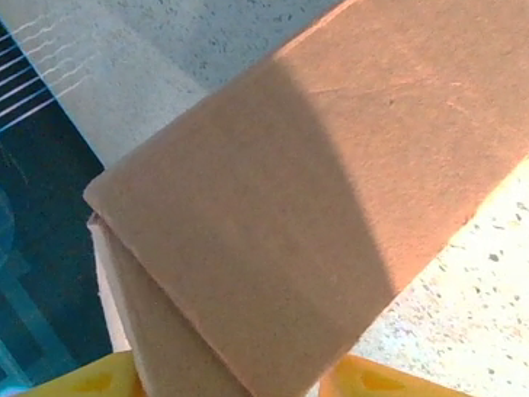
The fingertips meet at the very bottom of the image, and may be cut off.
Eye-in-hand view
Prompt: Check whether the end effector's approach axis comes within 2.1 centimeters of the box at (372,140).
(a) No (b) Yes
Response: a

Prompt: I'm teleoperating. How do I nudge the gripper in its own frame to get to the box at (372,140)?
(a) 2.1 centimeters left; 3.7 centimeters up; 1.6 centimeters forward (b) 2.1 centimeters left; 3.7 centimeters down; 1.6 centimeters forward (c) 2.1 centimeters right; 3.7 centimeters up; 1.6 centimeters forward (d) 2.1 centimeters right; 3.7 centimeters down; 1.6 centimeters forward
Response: c

